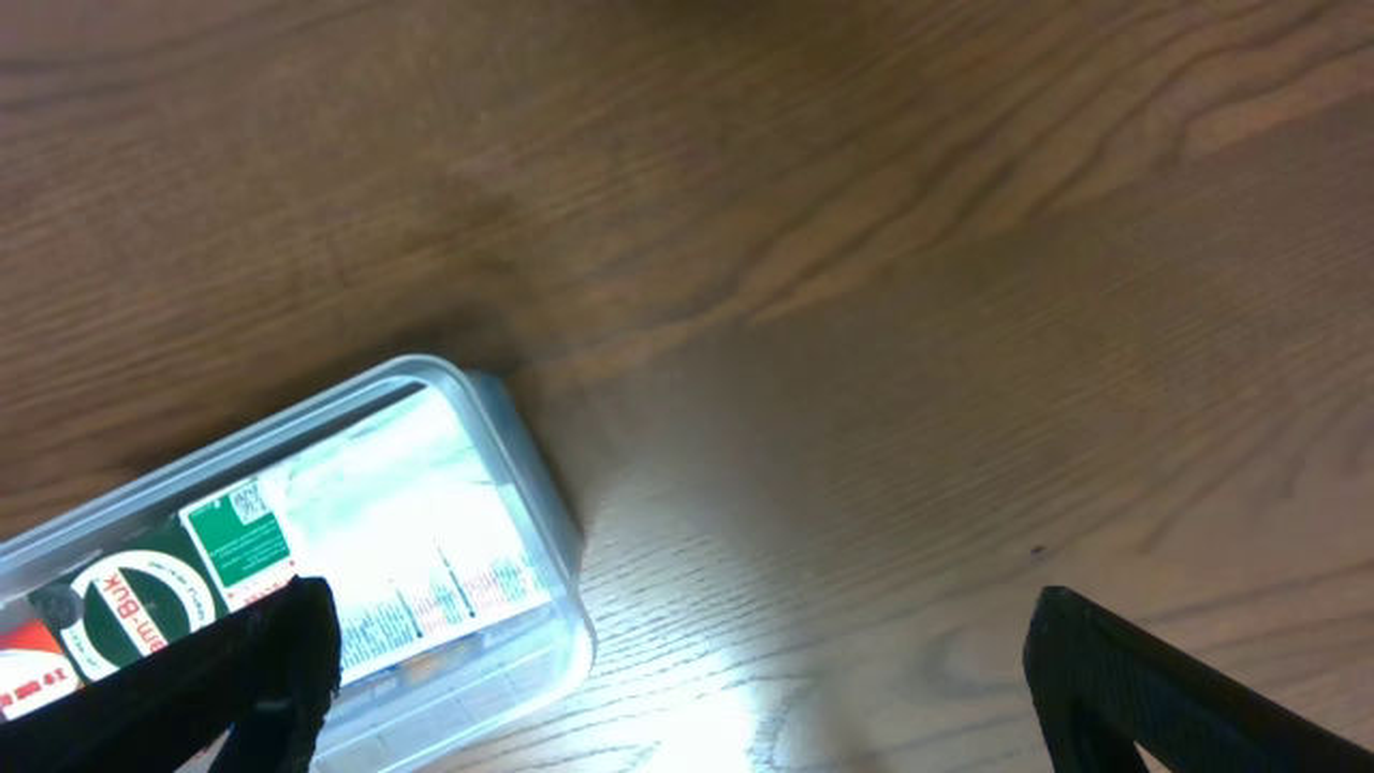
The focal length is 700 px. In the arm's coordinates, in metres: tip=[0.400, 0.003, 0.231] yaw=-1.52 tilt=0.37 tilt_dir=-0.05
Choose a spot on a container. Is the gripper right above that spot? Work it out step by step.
Container: at (378, 492)
Spot straight below the gripper: (664, 426)
Error right in the picture: about -0.112 m
Error up in the picture: about -0.018 m
Picture right, in the arm's axes = (cos(yaw), sin(yaw)) = (cos(-1.52), sin(-1.52)) = (0.051, -0.999)
Picture up, in the arm's axes = (-sin(yaw), cos(yaw)) = (0.999, 0.051)
Move = error right * picture right + error up * picture up = -0.112 * (0.051, -0.999) + (-0.018) * (0.999, 0.051) = (-0.024, 0.111) m
New position = tip + move = (0.400, 0.003) + (-0.024, 0.111) = (0.376, 0.114) m
Length of the move = sqrt((-0.024)^2 + 0.111^2) = 0.114 m
Lined up (within 0.02 m)? 0.114 >= 0.02, so no
